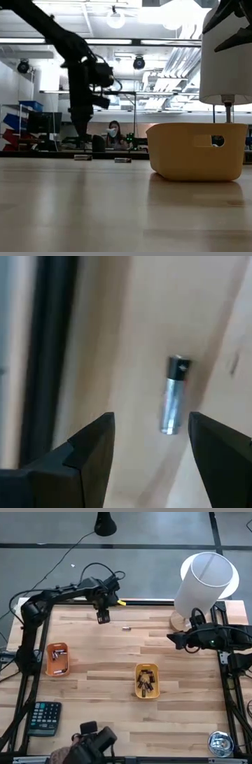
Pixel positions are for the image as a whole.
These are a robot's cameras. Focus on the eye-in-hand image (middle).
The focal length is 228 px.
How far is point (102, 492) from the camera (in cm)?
8.1
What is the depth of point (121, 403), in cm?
15.5
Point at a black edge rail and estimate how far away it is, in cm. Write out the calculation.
Pixel: (50, 361)
Edge pixels: (28, 359), (63, 362)
Span in pixels = √((63 - 28)² + (362 - 359)²) = 35 px
Real span ≈ 2.2 cm
Depth = focal length · real span / span in pixels = 228 · 2.2 / 35 = 14.3 cm
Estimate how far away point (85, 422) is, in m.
0.164
